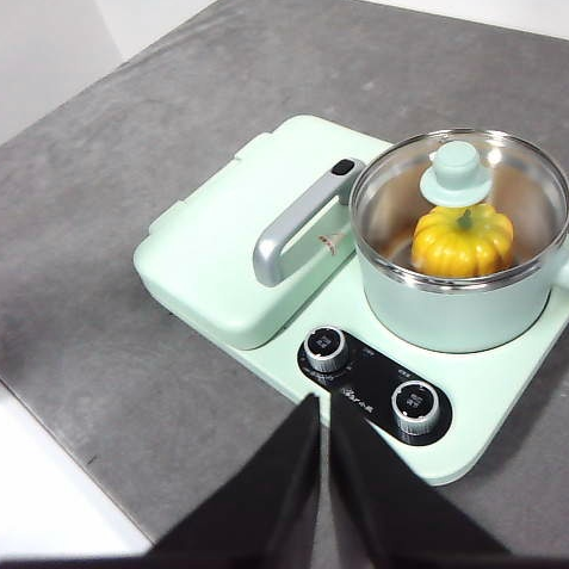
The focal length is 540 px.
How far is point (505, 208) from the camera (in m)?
0.433
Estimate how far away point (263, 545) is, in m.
0.068
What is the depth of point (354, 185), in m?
0.420
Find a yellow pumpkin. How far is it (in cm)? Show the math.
Location: (459, 241)
Edge pixels: (413, 240), (512, 240)
Size in pixels = 512 - 413 = 99 px
Real size ~ 7.6 cm
Distance = focal length * real size / size in pixels = 540 * 7.6 / 99 = 41.5 cm
